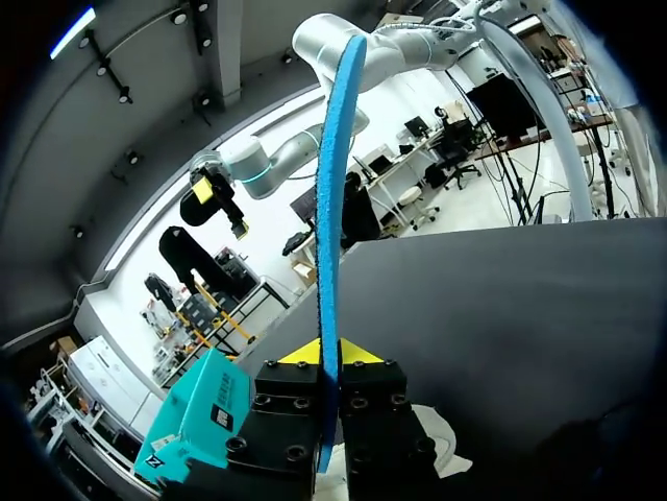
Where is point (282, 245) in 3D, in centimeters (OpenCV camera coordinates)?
(-70.5, -14.7, 313.7)

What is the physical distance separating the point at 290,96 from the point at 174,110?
1.834m

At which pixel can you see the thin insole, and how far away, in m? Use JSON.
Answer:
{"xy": [331, 209], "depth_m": 0.068}

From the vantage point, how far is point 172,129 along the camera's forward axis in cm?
221.9

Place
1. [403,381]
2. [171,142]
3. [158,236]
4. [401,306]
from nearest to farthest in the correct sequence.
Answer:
[403,381] < [401,306] < [171,142] < [158,236]

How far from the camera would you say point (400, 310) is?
16.22 inches

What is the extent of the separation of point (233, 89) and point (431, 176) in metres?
3.349

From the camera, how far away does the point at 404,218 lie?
120.13 inches

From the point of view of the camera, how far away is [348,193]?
2.184m

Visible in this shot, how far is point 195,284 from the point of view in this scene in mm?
1811

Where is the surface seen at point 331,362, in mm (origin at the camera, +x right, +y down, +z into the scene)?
(0, 44, 83)

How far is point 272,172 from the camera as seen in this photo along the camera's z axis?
567mm

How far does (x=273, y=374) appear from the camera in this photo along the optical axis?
0.245ft

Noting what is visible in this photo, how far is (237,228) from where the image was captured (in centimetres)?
34.4

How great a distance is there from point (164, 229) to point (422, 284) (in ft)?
11.531

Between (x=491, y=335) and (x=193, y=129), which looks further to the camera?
(x=193, y=129)

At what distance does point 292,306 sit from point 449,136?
10.613 ft

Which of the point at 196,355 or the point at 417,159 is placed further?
the point at 417,159
